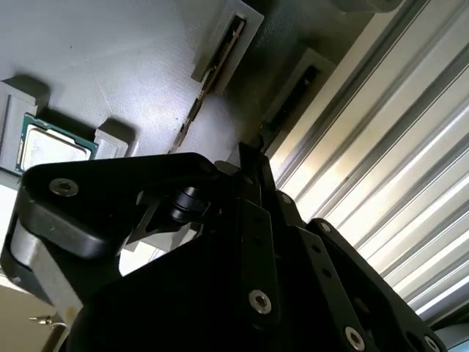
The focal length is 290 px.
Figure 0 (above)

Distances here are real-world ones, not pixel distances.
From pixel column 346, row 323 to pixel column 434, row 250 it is 19.1 centimeters.
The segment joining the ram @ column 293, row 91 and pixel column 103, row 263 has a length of 10.0 centimeters.
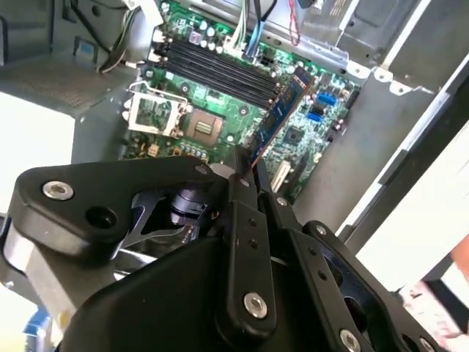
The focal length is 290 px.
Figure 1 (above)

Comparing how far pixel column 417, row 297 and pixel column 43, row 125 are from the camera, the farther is pixel column 417, row 297.
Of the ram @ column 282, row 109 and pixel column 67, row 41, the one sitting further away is pixel column 67, row 41.
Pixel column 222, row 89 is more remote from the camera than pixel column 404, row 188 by 11.1 centimeters.
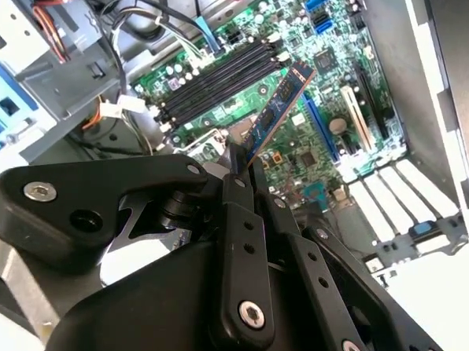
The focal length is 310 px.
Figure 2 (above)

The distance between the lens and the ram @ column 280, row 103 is 14.5 centimeters.
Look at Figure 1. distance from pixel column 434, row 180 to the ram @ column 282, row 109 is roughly 38.0 centimeters
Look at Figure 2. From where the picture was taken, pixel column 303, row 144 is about 38.2 centimeters away.
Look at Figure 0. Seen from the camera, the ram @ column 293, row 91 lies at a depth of 12.7 centimeters.
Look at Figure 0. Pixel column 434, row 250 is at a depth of 21.1 centimeters.
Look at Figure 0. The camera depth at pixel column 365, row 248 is 21.1 centimeters.
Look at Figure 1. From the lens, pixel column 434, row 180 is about 41.2 centimeters away.
